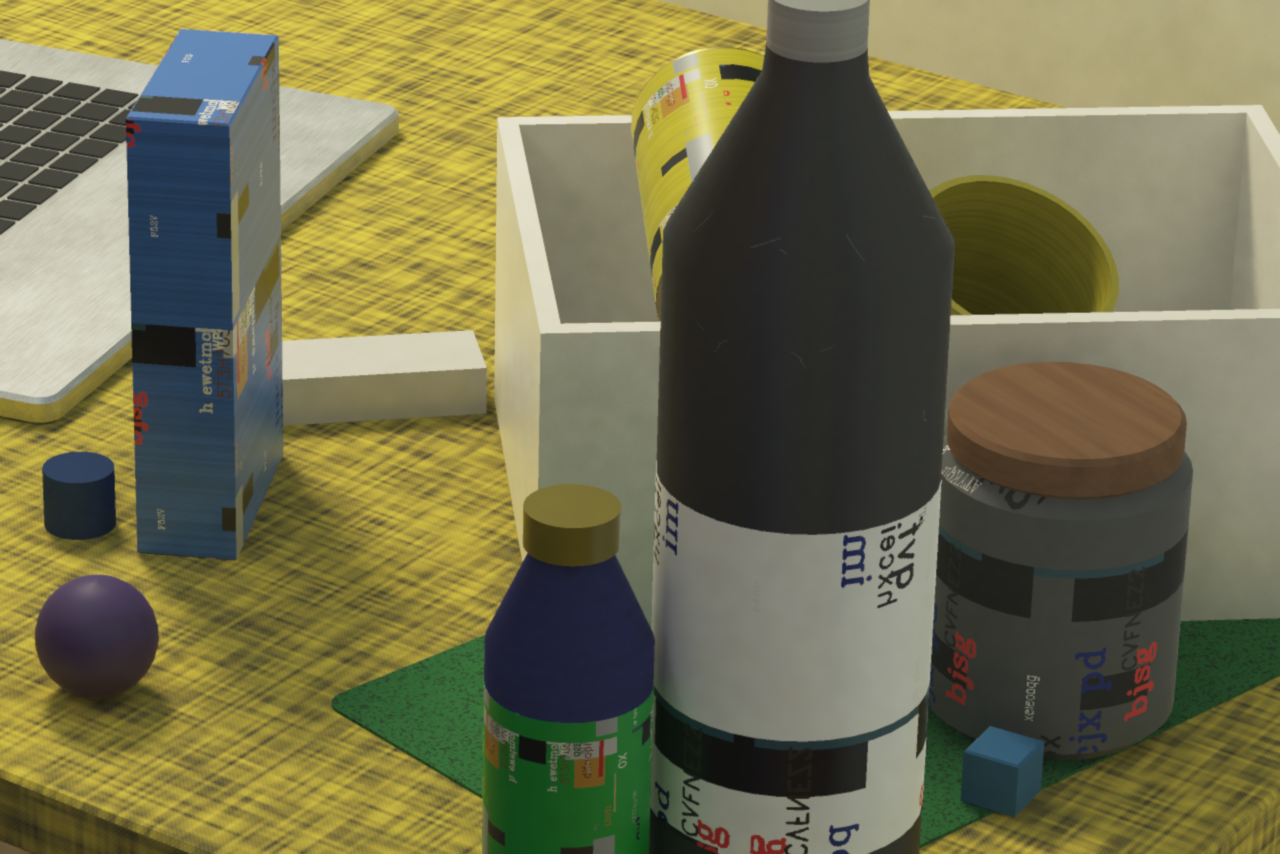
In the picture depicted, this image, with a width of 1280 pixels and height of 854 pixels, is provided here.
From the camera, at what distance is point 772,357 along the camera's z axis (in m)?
1.346

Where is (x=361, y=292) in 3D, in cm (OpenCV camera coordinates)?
(-11.6, -5.6, 190.5)

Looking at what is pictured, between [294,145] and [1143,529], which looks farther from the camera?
[294,145]

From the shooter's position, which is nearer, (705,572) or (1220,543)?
(705,572)

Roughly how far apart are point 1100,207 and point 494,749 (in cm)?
47.8

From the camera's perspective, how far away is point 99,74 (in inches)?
82.21

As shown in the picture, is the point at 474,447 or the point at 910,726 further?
the point at 474,447

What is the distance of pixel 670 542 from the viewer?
139.8 cm

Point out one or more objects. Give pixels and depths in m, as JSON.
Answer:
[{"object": "jar", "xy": [1060, 557], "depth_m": 1.522}, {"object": "box", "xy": [206, 292], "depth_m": 1.638}]

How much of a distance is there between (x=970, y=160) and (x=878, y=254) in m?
0.445

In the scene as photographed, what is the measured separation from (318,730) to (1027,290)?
1.112 feet

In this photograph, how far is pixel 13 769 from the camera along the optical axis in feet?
5.064

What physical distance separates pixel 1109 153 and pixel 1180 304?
0.240 feet

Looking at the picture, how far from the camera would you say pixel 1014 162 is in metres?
1.782

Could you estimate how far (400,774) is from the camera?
1.547m

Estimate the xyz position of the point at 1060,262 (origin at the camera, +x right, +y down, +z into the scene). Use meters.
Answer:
(0.157, -0.062, 1.711)

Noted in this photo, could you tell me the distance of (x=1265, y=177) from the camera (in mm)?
1755

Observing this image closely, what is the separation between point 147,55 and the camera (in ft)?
7.035
